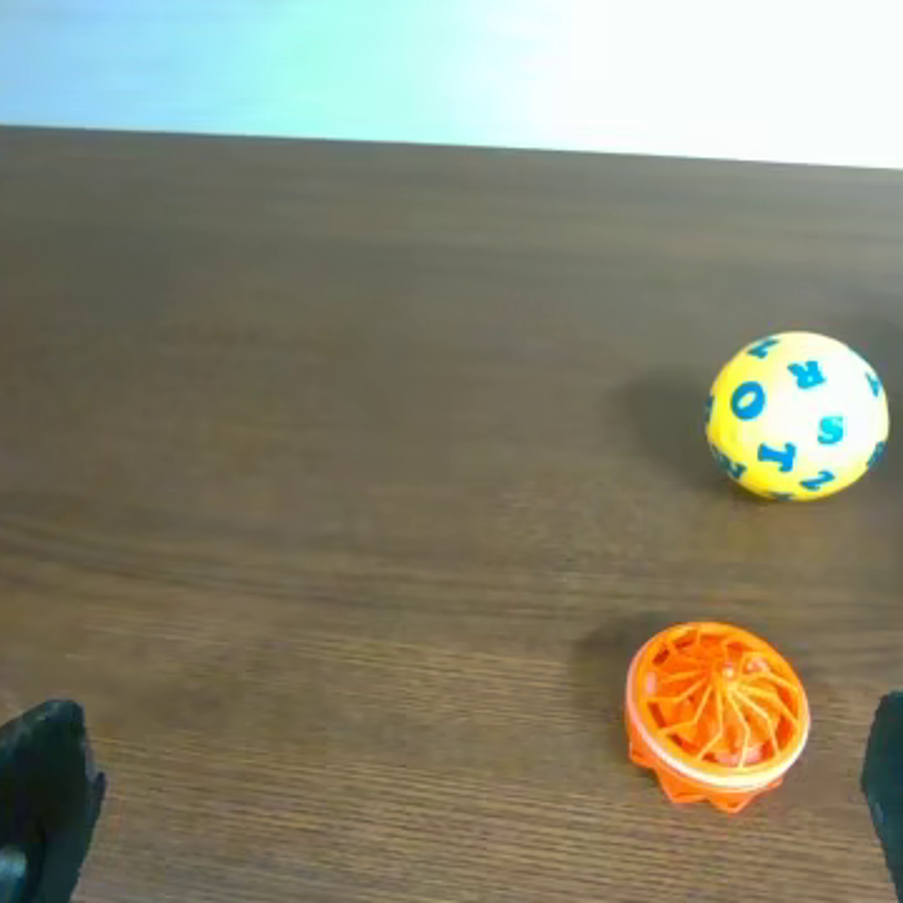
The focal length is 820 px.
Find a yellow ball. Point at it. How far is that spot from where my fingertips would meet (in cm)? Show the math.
Where the fingertips would meet: at (481, 741), depth ≈ 9.5 cm
Yellow ball: at (796, 410), depth ≈ 28.5 cm
Ahead = object depth - fingertip depth = 28.5 - 9.5 = 19.0 cm
Right of the fingertips ≈ 10.9 cm
Down from the fingertips ≈ -4.9 cm
Straight-line distance = √(ahead² + right² + down²) = √(19.0² + 10.9² + (-4.9)²) = 22.4 cm
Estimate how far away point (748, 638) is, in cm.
25.2
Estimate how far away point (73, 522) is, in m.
0.320
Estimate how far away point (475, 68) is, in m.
0.571
